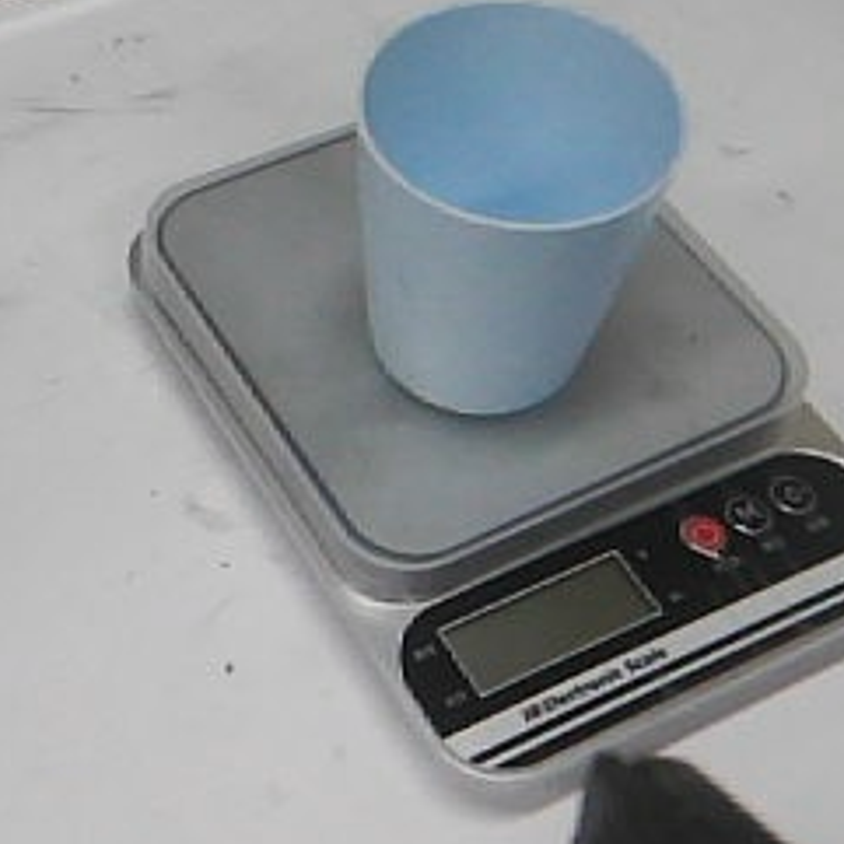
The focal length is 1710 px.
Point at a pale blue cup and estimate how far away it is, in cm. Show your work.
Pixel: (516, 124)
Edge pixels: (520, 5), (520, 407)
Apparent size = 407 - 5 = 402 px
True size ≈ 9.8 cm
Depth = focal length · true size / apparent size = 1710 · 9.8 / 402 = 41.7 cm
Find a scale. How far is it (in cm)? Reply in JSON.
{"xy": [586, 576], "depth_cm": 43.3}
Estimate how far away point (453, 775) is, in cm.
42.3
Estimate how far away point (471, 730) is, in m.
0.41
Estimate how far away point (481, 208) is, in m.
0.46
